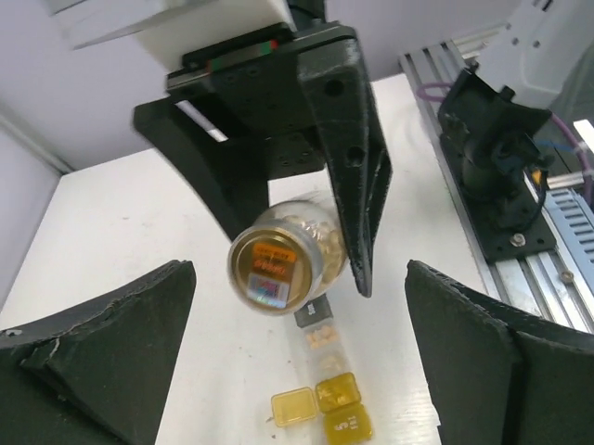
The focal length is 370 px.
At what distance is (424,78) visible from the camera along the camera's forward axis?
571 millimetres

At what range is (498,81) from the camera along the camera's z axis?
1.004ft

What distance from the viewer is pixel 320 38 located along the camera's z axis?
132 mm

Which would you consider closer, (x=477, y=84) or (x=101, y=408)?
(x=101, y=408)

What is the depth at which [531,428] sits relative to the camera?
0.226 feet

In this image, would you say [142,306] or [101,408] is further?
[142,306]

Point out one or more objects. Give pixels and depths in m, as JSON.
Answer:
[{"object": "capped bottle", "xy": [278, 264], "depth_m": 0.150}, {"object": "containers", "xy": [327, 381], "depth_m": 0.347}]

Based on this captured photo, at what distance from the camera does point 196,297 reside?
0.475 meters

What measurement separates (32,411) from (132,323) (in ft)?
0.114

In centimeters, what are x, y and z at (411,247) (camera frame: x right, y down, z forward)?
(13.2, 2.4, 42.0)

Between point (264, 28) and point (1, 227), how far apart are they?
0.710 meters

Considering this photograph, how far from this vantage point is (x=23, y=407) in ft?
0.203

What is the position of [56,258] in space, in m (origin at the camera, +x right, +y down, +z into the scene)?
(-0.407, 0.054, 0.608)

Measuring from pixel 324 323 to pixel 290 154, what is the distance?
0.786 feet

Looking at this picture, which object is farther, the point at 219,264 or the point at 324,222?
the point at 219,264

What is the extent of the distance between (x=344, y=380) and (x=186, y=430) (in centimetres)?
18.4

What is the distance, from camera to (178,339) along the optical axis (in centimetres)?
13.3

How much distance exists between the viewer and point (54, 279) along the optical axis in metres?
0.580
